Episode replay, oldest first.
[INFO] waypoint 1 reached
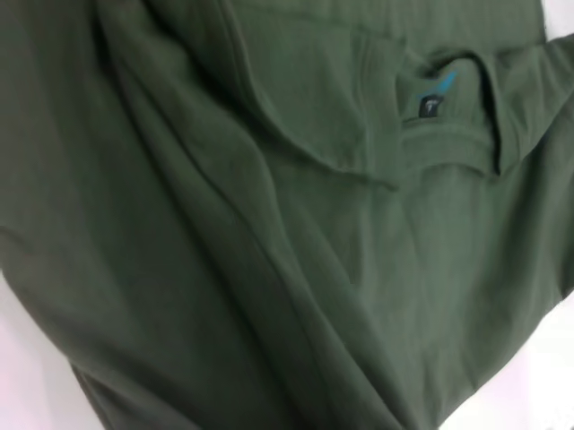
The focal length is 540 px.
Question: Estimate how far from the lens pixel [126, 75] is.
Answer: 20.8 cm.

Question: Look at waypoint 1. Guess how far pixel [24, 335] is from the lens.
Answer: 18.3 cm.

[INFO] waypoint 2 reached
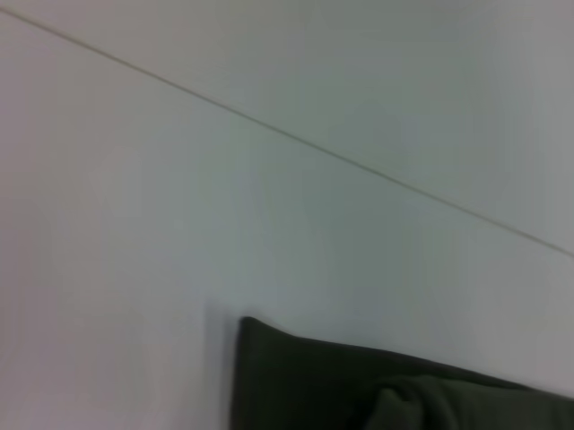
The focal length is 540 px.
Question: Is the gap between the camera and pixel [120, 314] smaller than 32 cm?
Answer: Yes.

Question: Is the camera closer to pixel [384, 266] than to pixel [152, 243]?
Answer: No.

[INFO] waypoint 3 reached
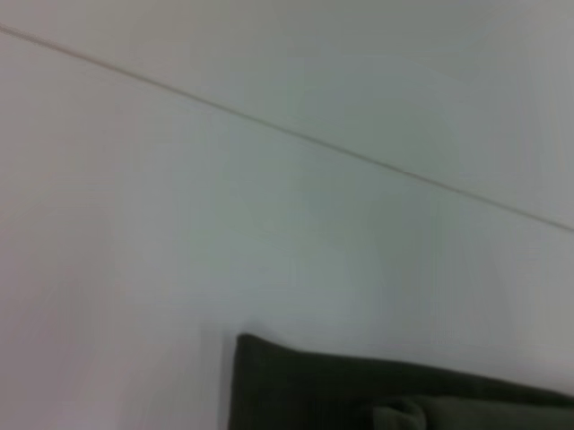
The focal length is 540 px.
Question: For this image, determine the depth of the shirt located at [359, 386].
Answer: 25.3 cm.

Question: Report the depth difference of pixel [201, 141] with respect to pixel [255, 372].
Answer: 5.0 cm.

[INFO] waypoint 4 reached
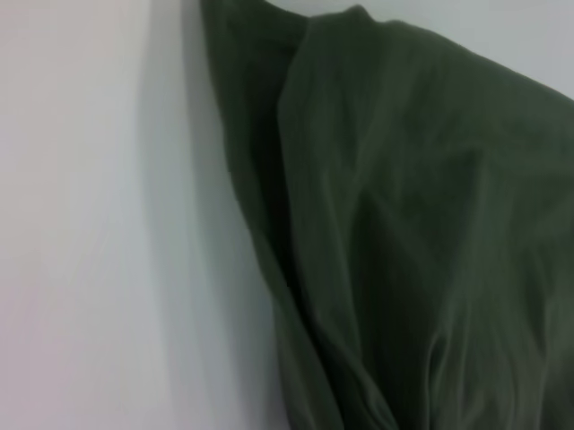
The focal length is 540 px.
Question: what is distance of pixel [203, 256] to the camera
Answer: 20.4 cm.

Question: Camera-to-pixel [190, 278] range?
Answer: 20.0 cm.

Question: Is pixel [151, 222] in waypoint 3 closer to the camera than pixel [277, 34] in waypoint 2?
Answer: Yes.

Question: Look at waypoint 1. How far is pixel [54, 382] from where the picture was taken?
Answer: 18.7 cm.

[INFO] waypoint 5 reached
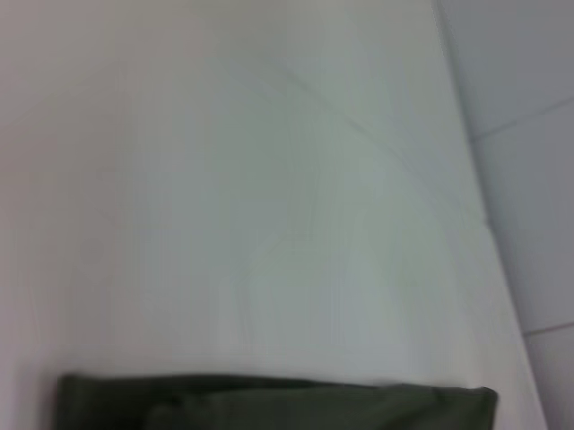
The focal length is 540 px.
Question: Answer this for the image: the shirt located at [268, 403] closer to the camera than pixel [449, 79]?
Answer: Yes.

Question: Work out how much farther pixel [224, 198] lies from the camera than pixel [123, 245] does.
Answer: 8.6 cm.

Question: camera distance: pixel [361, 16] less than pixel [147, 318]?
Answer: No.

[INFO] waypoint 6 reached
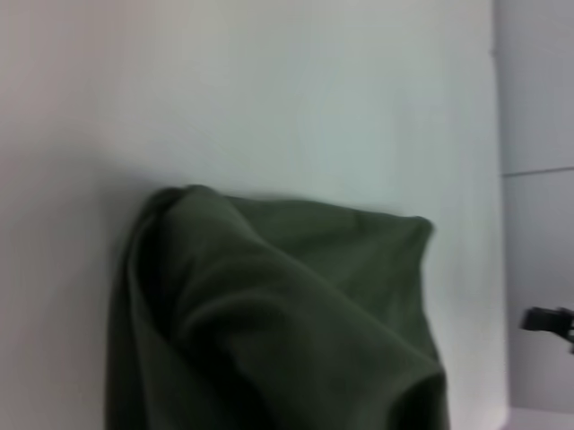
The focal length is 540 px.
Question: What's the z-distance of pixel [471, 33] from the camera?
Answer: 78.9 cm.

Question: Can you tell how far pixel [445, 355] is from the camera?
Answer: 61.9 cm.

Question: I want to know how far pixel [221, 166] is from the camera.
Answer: 32.0 cm.

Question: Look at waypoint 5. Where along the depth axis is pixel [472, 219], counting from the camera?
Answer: 93.0 cm.

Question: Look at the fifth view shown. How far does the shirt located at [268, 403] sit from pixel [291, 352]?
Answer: 6.3 cm.

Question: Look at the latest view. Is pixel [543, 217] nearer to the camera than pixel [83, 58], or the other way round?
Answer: Pixel [83, 58].

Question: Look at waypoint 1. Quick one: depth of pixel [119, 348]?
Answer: 19.6 cm.

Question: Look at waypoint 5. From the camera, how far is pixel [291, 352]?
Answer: 39.4 cm.

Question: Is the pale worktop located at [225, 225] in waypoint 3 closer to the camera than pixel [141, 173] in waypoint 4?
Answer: No.

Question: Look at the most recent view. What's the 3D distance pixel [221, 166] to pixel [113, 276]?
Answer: 9.6 cm.

